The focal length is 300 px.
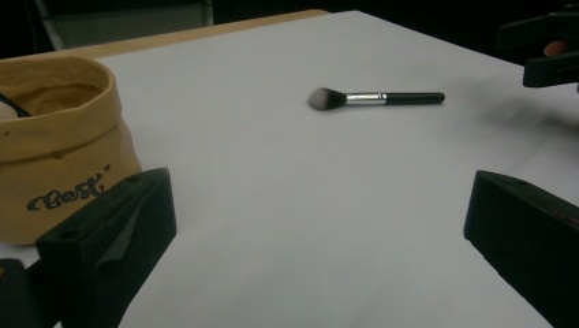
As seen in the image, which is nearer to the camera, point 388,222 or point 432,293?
point 432,293

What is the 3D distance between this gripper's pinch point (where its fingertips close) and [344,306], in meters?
0.079

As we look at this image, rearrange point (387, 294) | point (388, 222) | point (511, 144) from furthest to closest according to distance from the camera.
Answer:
1. point (511, 144)
2. point (388, 222)
3. point (387, 294)

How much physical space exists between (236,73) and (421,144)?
0.214 metres

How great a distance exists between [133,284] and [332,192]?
0.161 meters

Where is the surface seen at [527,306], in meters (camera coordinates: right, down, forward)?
(0.130, 0.078, 0.160)

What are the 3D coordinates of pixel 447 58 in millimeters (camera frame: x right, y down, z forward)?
(241, -161, 447)

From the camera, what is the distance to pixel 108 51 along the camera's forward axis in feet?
1.293

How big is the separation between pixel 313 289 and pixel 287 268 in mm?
18

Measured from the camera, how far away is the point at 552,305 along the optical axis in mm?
66

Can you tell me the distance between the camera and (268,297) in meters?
0.151

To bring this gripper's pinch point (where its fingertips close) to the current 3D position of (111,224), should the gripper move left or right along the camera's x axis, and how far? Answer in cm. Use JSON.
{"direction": "left", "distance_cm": 4.7}

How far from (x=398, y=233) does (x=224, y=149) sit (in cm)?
14.2

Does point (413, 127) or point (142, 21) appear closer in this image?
point (413, 127)

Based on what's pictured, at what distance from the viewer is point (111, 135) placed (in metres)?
0.155

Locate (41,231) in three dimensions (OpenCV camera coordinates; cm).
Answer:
(-12.8, 3.5, 15.2)

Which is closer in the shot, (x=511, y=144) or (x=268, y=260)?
(x=268, y=260)

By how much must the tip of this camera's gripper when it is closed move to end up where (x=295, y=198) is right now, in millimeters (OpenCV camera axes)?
(-6, 17, 92)

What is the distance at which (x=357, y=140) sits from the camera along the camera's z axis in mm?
262

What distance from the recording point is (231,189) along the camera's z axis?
205mm

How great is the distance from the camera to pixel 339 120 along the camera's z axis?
28.4 centimetres

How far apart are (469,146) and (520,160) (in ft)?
0.146

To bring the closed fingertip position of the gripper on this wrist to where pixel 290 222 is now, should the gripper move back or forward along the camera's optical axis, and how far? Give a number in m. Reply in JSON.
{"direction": "forward", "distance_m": 0.077}

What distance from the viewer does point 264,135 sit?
0.255m

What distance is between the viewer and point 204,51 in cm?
38.2

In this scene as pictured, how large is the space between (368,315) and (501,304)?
0.077 m

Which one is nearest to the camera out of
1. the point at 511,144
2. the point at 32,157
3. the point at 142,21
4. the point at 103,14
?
the point at 32,157
